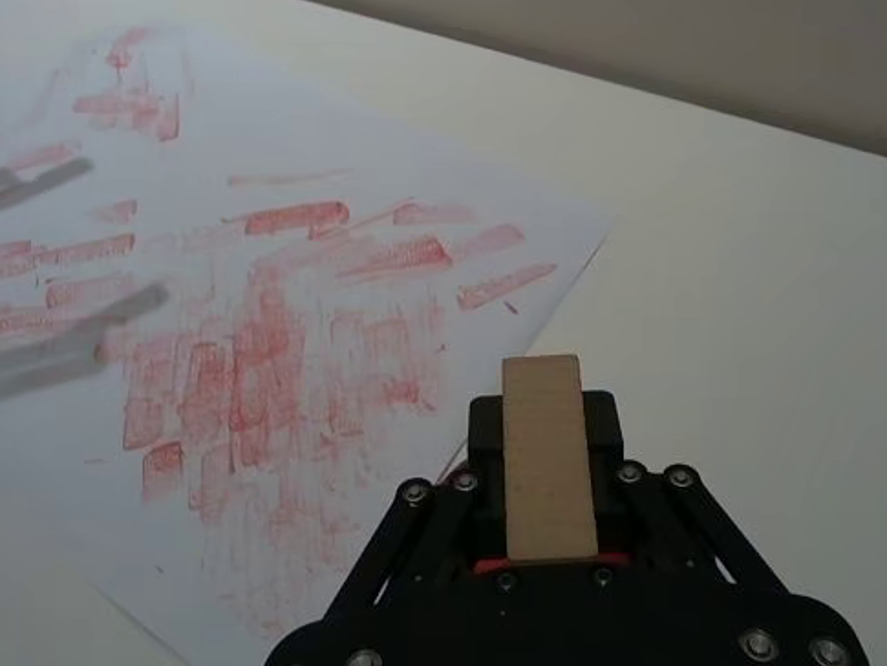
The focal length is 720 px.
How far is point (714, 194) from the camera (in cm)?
31.6
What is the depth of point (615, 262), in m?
0.294
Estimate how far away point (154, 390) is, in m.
0.251
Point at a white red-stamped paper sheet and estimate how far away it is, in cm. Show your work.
Pixel: (352, 268)
Opposite edges: (40, 518), (337, 97)
Apparent size = √((337 − 40)² + (518 − 97)²) = 515 px
Actual size ≈ 21.0 cm
Distance = focal length × actual size / apparent size = 720 × 21.0 / 515 = 29.4 cm
